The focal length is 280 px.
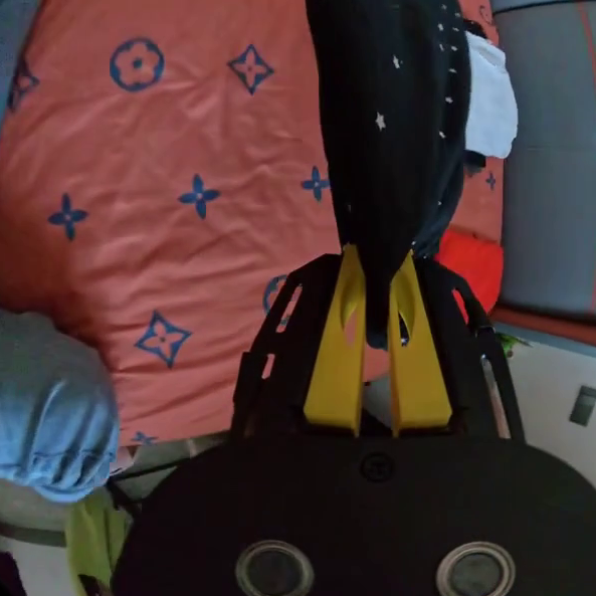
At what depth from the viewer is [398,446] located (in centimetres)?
5.1

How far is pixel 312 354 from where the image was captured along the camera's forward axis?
0.078m

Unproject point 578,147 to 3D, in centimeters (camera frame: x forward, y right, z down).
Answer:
(40.4, 70.2, -36.6)

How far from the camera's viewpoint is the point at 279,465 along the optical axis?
0.174 feet

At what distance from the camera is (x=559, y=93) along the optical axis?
0.383 meters

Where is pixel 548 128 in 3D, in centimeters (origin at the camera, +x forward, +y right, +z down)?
(45.0, 64.5, -43.6)

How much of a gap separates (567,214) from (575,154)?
0.170 meters

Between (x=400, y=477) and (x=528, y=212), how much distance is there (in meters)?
0.855

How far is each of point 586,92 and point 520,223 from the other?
1.412 ft

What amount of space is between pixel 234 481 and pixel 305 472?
0.014 metres

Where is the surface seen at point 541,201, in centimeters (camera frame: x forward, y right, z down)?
(54.2, 65.3, -24.5)

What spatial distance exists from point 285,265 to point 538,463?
1.118ft

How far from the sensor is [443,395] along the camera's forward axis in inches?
2.44

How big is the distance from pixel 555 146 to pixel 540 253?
0.314 meters

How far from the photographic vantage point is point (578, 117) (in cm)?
37.0

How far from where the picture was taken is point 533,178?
53.7cm

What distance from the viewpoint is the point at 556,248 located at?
55.0 cm

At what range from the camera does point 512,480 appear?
39 millimetres
